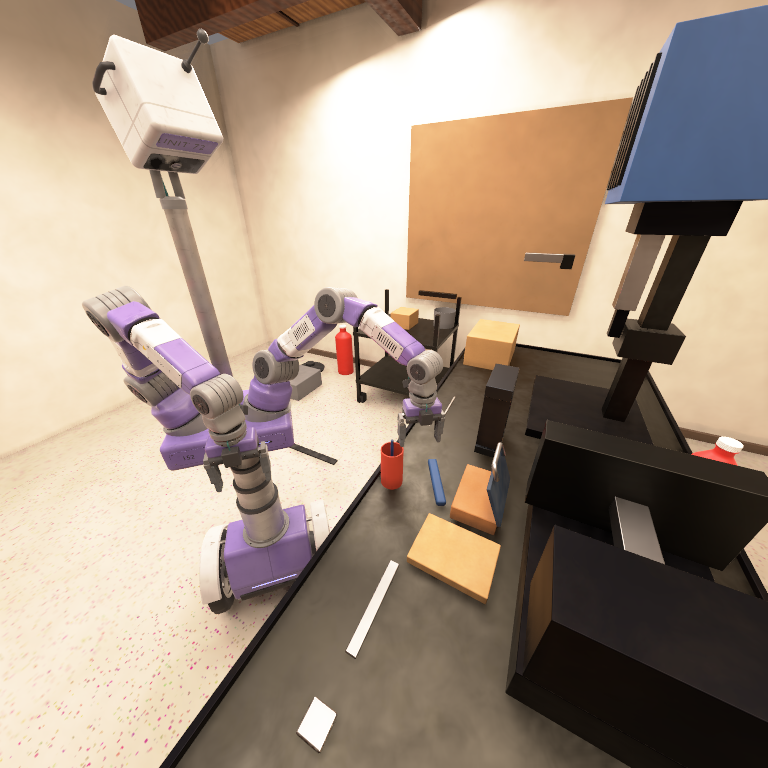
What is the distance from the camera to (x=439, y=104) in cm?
232.2

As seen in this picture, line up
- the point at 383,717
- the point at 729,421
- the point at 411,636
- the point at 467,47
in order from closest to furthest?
the point at 383,717, the point at 411,636, the point at 467,47, the point at 729,421

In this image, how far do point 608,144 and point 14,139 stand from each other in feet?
12.81

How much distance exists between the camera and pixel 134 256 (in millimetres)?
2755

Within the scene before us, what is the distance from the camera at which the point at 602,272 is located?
91.20 inches

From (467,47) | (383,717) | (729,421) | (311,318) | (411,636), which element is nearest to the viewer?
(383,717)

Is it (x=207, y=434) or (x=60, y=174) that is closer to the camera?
(x=207, y=434)

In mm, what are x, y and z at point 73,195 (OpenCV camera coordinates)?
(-2362, -1434, 2331)

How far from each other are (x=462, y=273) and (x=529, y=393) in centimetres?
167.2

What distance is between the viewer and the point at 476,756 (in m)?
0.48

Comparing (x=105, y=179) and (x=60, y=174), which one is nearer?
(x=60, y=174)

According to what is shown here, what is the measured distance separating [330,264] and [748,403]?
3752 mm

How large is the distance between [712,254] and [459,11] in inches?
91.89

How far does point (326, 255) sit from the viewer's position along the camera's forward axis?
3339 mm

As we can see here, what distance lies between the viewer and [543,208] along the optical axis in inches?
89.76

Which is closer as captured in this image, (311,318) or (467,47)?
(311,318)

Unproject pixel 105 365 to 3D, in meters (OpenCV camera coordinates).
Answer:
(-2.490, -0.165, 2.740)

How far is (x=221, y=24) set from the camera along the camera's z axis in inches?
79.17

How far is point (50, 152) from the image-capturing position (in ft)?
7.16

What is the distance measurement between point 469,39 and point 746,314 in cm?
264.6

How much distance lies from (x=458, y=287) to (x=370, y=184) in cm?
123.9

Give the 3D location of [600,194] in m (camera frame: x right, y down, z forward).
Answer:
(1.487, -1.302, 2.106)

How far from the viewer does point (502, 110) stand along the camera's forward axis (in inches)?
85.61
